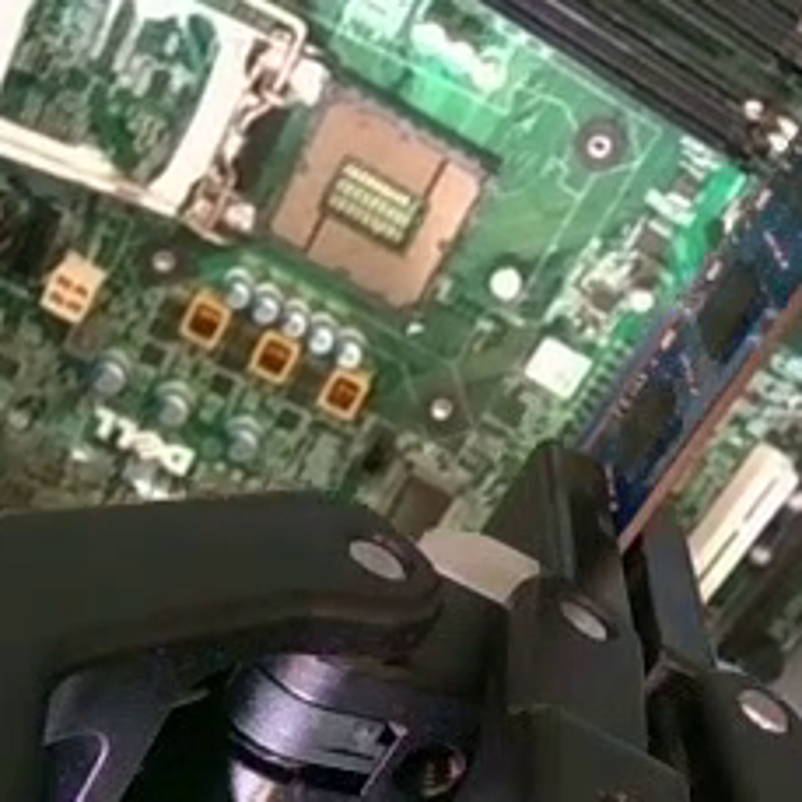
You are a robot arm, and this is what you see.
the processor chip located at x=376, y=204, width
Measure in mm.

About 38 mm.

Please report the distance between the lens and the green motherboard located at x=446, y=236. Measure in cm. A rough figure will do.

About 32 cm.

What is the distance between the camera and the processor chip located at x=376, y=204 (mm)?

About 323 mm.

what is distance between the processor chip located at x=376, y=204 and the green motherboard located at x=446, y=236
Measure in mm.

About 18 mm.

